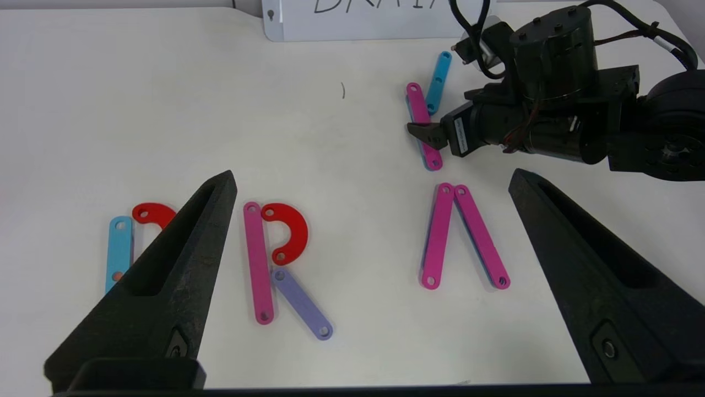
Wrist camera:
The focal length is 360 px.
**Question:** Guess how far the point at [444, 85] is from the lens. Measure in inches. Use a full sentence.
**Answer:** Along the camera's viewing axis, the point at [444, 85] is 20.0 in out.

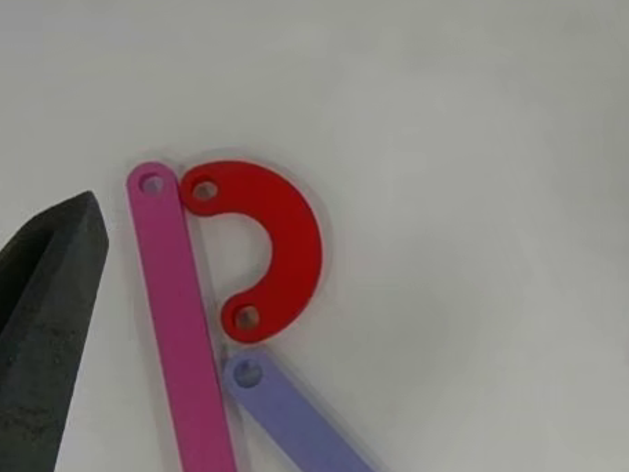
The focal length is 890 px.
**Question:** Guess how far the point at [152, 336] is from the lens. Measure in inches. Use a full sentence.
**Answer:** Along the camera's viewing axis, the point at [152, 336] is 13.0 in out.

